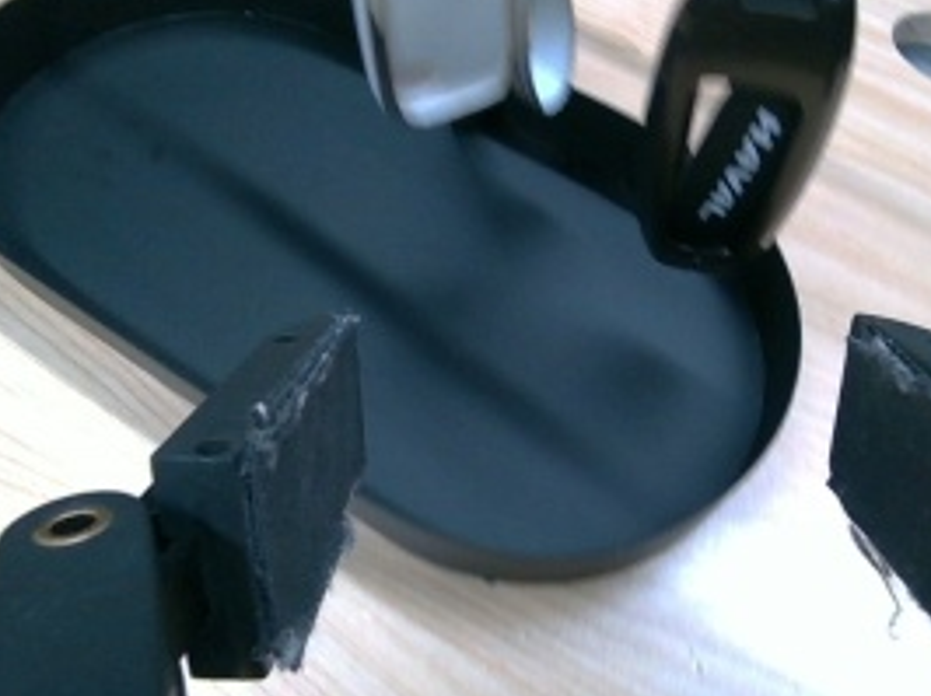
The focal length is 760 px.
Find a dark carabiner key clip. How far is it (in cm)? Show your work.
Pixel: (768, 15)
Opposite edges: (659, 66), (834, 116)
Span in the image = √((834 − 659)² + (116 − 66)²) = 182 px
Physical span ≈ 4.4 cm
Depth = focal length × physical span ÷ span in the image = 760 × 4.4 ÷ 182 = 18.4 cm
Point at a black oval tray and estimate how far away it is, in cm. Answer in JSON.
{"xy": [166, 152], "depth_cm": 27.1}
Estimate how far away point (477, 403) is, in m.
0.231
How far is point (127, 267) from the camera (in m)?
0.245
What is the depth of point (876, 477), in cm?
9.2
